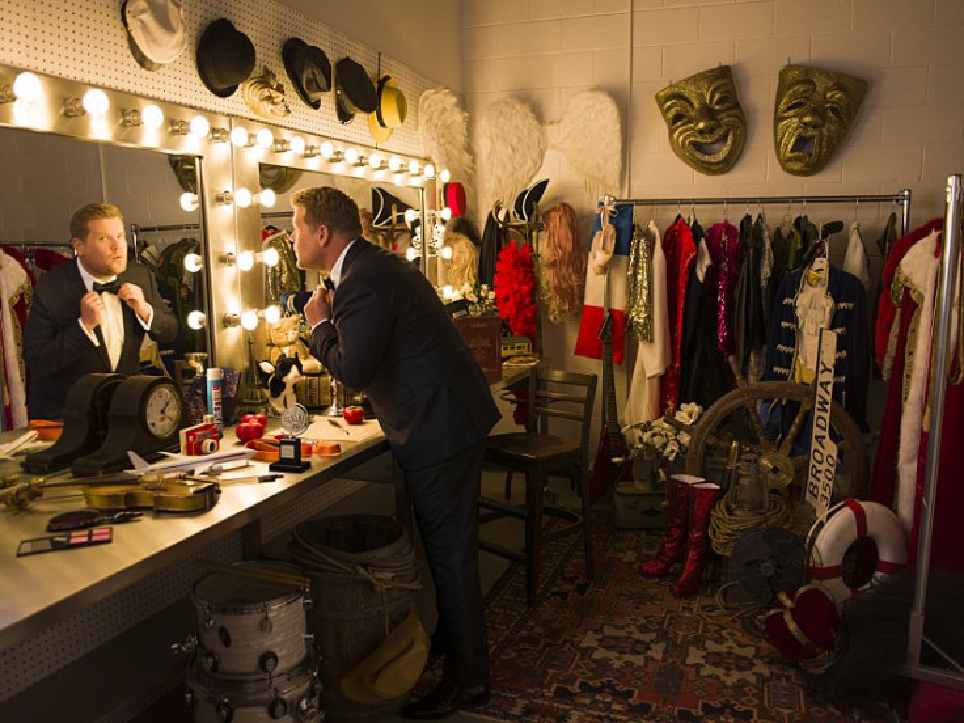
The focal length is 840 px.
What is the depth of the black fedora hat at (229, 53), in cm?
289.8
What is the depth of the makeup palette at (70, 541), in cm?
188.6
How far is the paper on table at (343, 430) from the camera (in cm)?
299.6
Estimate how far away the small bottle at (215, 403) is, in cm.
287.3
